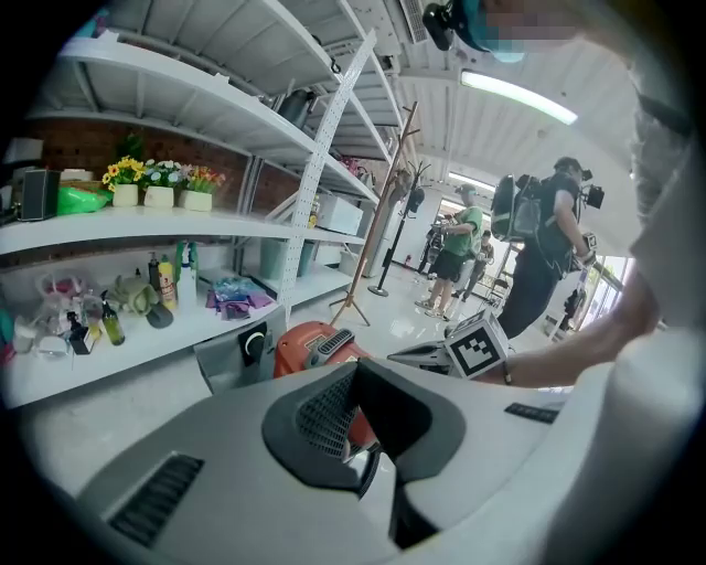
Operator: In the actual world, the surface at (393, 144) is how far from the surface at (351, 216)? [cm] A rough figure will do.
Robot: I'd say 94 cm.
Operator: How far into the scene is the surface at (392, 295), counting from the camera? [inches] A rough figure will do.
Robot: It's about 89 in away.
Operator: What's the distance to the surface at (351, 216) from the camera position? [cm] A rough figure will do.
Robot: Roughly 137 cm.
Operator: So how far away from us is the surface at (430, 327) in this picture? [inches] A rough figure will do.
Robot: Roughly 64 in from the viewpoint.
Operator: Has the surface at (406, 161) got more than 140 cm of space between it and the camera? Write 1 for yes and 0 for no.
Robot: 1
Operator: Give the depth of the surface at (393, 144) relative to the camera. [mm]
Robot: Roughly 1390 mm from the viewpoint.
